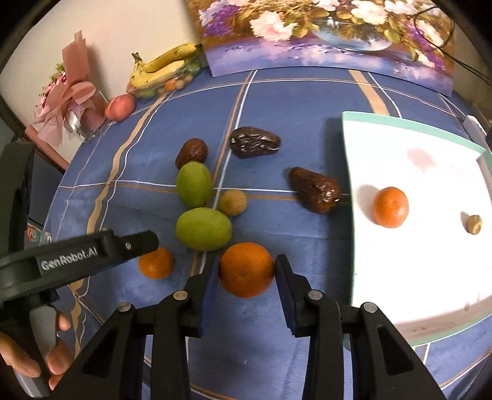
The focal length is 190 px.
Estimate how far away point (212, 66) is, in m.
0.316
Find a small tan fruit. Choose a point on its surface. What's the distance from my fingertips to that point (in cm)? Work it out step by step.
Where the fingertips would meet: pixel (246, 263), depth ≈ 12.9 cm
Small tan fruit: pixel (233, 202), depth ≈ 16.7 cm
Ahead = object depth − fingertip depth = 16.7 − 12.9 = 3.8 cm
Right of the fingertips ≈ -1.1 cm
Down from the fingertips ≈ -4.5 cm
Total distance = √(ahead² + right² + down²) = √(3.8² + (-1.1)² + (-4.5)²) = 6.0 cm
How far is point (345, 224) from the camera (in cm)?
15.0
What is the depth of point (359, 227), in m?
0.143
